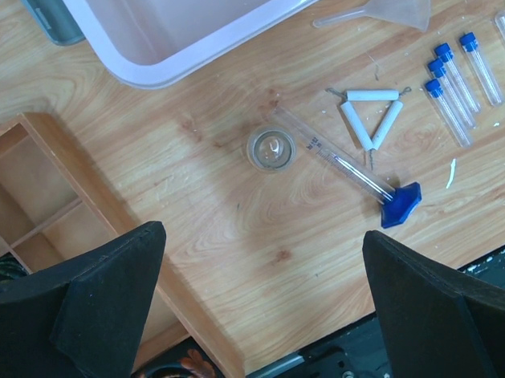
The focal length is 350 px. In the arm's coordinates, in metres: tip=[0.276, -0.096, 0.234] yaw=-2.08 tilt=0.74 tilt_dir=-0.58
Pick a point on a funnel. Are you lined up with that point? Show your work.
Funnel: pixel (398, 13)
Going straight down, the gripper lands at: (250, 177)
Error right in the picture ≈ 0.145 m
Error up in the picture ≈ 0.168 m
Picture right, in the arm's axes = (cos(yaw), sin(yaw)) = (cos(-2.08), sin(-2.08)) = (-0.487, -0.873)
Picture up, in the arm's axes = (-sin(yaw), cos(yaw)) = (0.873, -0.487)
Move = error right · picture right + error up · picture up = 0.145 · (-0.487, -0.873) + 0.168 · (0.873, -0.487) = (0.076, -0.208) m
Goal = tip + move = (0.276, -0.096) + (0.076, -0.208) = (0.352, -0.304) m
Distance to move = √(0.076² + (-0.208)²) = 0.221 m
Lined up (within 0.02 m)? 0.221 ≥ 0.02, so no
